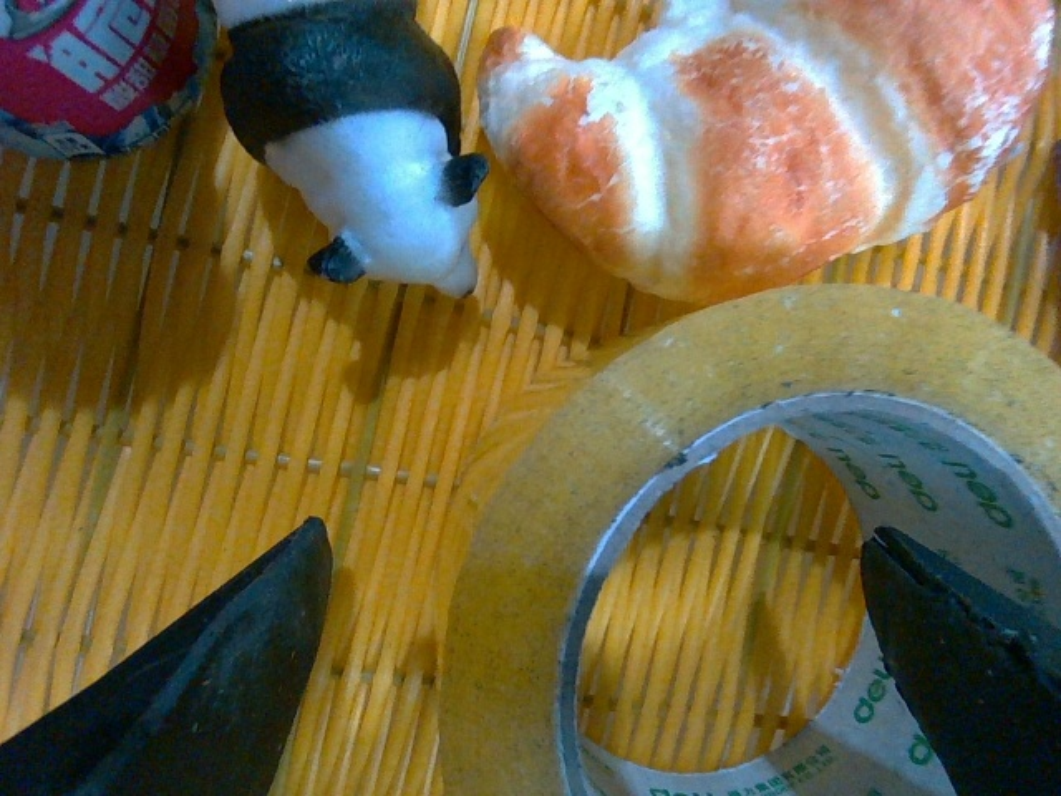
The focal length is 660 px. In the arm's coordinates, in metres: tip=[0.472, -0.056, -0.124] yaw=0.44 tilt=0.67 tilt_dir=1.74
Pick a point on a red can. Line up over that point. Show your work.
Red can: at (92, 68)
Going straight down, the gripper lands at: (587, 546)
Gap right in the image ~ -0.075 m
Gap up in the image ~ 0.067 m
Image right, in the arm's axes = (cos(yaw), sin(yaw)) = (cos(0.44), sin(0.44)) = (0.905, 0.426)
Image up, in the arm's axes = (-sin(yaw), cos(yaw)) = (-0.426, 0.905)
Move = gap right * image right + gap up * image up = -0.075 * (0.905, 0.426) + 0.067 * (-0.426, 0.905) = (-0.096, 0.029) m
New position = tip + move = (0.472, -0.056) + (-0.096, 0.029) = (0.376, -0.027) m
Distance to move = sqrt((-0.096)**2 + 0.029**2) = 0.100 m
Lined up to begin with (within 0.02 m)? 0.100 >= 0.02, so no
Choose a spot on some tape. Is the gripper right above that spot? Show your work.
Tape: at (532, 546)
Going straight down, the gripper lands at: (587, 546)
Gap right in the image ~ -0.013 m
Gap up in the image ~ 0.001 m
Image right, in the arm's axes = (cos(yaw), sin(yaw)) = (cos(0.44), sin(0.44)) = (0.905, 0.426)
Image up, in the arm's axes = (-sin(yaw), cos(yaw)) = (-0.426, 0.905)
Move = gap right * image right + gap up * image up = -0.013 * (0.905, 0.426) + 0.001 * (-0.426, 0.905) = (-0.012, -0.005) m
New position = tip + move = (0.472, -0.056) + (-0.012, -0.005) = (0.460, -0.061) m
Distance to move = sqrt((-0.012)**2 + (-0.005)**2) = 0.013 m
Lined up (within 0.02 m)? 0.013 < 0.02, so yes
